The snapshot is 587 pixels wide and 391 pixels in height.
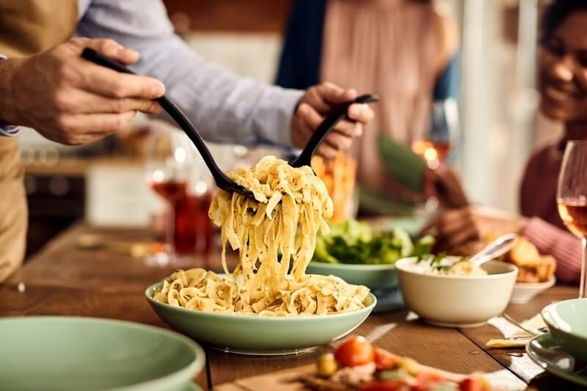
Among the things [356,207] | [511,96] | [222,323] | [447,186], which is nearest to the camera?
[222,323]

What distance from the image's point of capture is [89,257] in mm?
1903

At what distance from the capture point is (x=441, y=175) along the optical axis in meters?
2.21

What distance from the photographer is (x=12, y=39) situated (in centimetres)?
151

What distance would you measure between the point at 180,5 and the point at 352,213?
364 centimetres

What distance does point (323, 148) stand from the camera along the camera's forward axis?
1458mm

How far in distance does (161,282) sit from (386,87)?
8.15 ft

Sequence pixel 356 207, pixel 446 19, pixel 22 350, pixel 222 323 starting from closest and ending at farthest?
1. pixel 22 350
2. pixel 222 323
3. pixel 356 207
4. pixel 446 19

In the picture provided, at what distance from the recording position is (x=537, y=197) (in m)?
2.29

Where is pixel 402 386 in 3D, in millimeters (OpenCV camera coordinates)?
(106, 187, 709)

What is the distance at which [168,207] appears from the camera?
2.05m

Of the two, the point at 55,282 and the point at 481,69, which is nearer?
the point at 55,282

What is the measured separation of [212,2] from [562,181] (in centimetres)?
473

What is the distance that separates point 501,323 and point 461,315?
102 mm

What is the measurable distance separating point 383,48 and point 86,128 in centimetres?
250

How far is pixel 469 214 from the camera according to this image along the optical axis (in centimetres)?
168

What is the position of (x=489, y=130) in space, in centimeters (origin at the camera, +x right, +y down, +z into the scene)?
(140, -46, 519)

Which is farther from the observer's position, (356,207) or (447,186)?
(356,207)

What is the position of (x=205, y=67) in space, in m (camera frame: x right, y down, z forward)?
(-0.21, -0.31, 1.76)

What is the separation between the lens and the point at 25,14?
150cm

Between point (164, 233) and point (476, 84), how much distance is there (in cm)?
354

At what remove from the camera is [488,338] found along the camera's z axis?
42.8 inches

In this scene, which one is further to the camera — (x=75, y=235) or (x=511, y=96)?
(x=511, y=96)
